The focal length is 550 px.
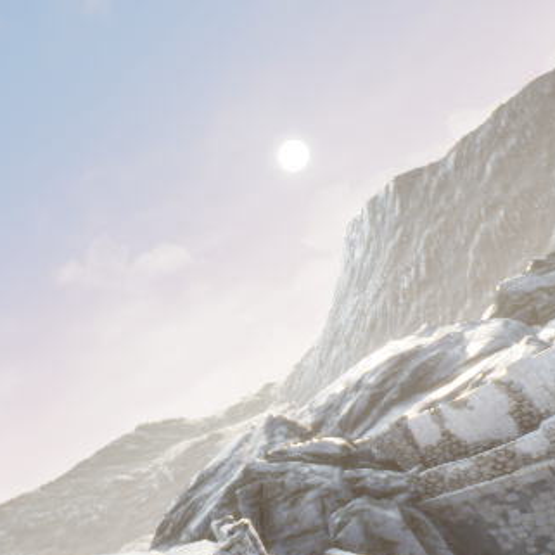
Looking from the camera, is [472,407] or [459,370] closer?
[472,407]

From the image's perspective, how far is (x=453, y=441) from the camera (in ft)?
75.9

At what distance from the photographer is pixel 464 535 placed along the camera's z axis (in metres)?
22.1

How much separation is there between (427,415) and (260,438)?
12.2 m

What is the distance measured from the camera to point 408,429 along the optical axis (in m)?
24.5

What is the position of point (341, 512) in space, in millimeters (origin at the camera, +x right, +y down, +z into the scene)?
(2442, 9777, 22861)

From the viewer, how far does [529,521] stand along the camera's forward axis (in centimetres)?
2017

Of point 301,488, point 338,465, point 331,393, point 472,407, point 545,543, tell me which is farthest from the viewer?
point 331,393

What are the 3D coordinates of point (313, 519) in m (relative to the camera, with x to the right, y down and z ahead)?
(1.37, 10.37, 23.34)

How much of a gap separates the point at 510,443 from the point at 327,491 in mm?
7516

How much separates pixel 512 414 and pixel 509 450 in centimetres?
135

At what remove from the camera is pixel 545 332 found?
35.3m

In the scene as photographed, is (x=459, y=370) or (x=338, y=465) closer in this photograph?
(x=338, y=465)

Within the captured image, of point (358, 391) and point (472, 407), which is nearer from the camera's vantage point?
point (472, 407)

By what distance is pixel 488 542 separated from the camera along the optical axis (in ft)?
70.1

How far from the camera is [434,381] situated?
1358 inches

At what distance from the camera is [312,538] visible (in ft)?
75.7

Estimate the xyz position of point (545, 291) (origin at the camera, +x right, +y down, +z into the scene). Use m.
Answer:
(17.17, 1.28, 40.77)

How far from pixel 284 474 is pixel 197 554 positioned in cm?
560

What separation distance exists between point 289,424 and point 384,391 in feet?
20.1

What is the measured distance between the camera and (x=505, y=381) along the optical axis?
21168mm

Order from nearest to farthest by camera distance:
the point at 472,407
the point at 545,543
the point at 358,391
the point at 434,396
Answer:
the point at 545,543 < the point at 472,407 < the point at 434,396 < the point at 358,391

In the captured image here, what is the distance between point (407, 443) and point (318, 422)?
42.5 ft
